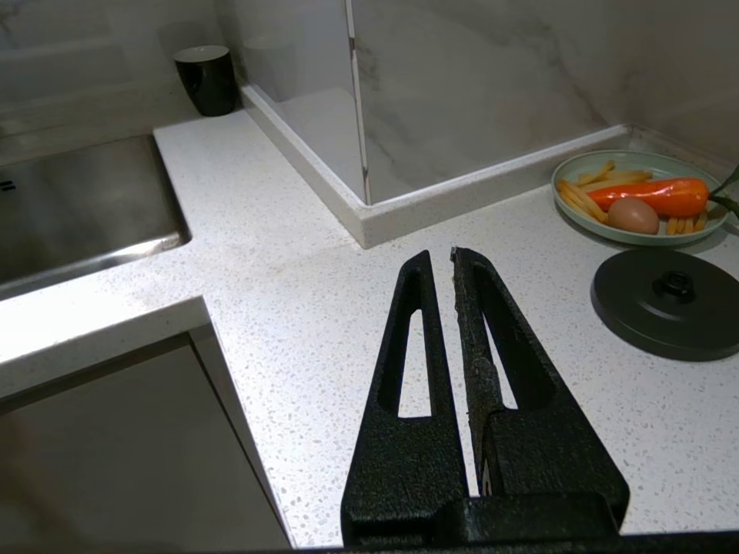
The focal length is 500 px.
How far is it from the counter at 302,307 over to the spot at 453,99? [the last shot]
Around 26.2 centimeters, point to point.

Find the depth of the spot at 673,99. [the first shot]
Its depth is about 57.4 centimeters.

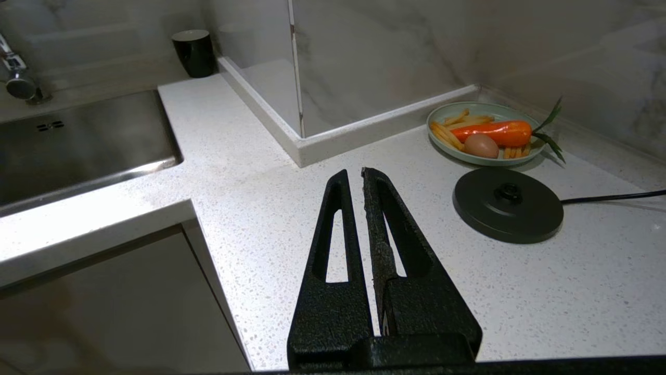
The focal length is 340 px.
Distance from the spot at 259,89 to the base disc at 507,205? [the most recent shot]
It comes to 47.3 centimeters.

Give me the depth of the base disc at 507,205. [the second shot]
The depth is 45.0 centimeters.

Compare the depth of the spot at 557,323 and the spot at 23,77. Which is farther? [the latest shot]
Looks like the spot at 23,77.

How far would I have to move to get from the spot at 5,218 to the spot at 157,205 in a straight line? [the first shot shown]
I'd say 22.4 centimeters.

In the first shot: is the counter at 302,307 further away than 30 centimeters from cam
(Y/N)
Y

